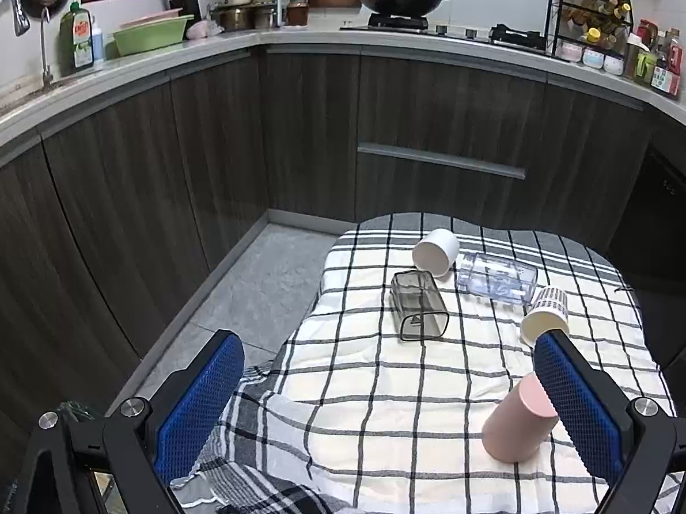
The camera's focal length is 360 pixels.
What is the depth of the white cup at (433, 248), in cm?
59.1
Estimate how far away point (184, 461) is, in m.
0.063
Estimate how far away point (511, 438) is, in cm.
30.9
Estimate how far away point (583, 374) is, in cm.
8.1
